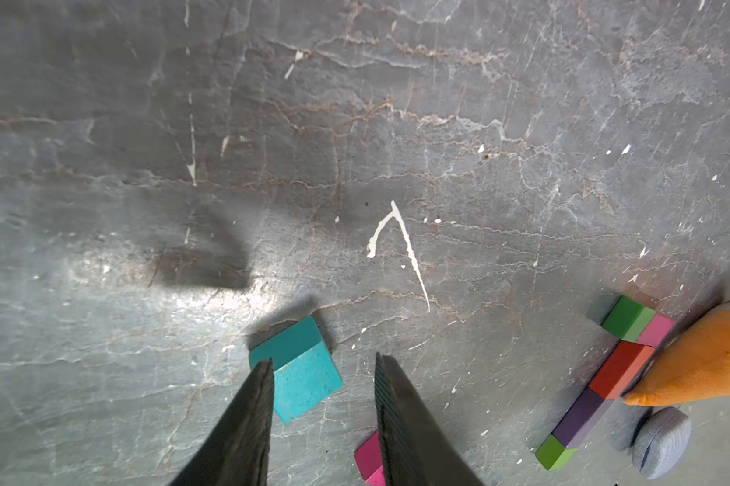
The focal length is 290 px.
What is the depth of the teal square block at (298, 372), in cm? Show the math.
True size ~ 3.2 cm
Edges: (277, 334), (316, 405)
Size in pixels = sqrt((316 - 277)**2 + (405 - 334)**2) = 81 px
Depth = focal length * true size / size in pixels = 290 * 3.2 / 81 = 11.5 cm
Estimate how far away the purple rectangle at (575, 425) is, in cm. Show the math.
True size ~ 5.7 cm
Edges: (561, 443), (598, 396)
Size in pixels = sqrt((598 - 561)**2 + (443 - 396)**2) = 60 px
Depth = focal length * true size / size in pixels = 290 * 5.7 / 60 = 27.6 cm
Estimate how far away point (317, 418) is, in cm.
15.4
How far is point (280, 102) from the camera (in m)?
0.091
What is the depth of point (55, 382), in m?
0.097
